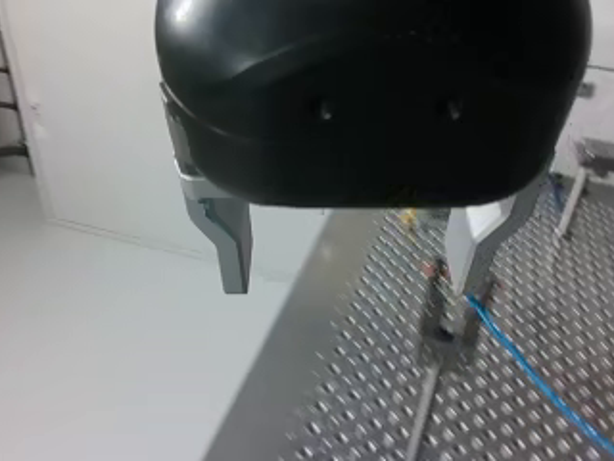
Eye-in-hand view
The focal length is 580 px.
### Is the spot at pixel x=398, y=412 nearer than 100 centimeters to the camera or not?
yes

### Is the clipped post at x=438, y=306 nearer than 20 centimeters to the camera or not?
no

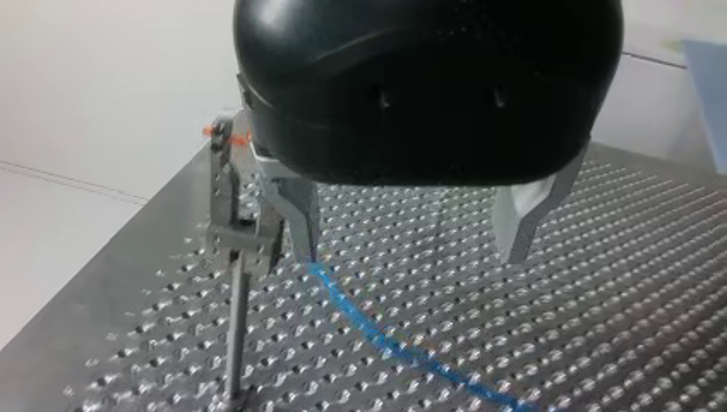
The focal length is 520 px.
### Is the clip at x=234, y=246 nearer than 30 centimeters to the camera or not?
yes

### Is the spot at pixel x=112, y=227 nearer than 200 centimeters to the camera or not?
yes

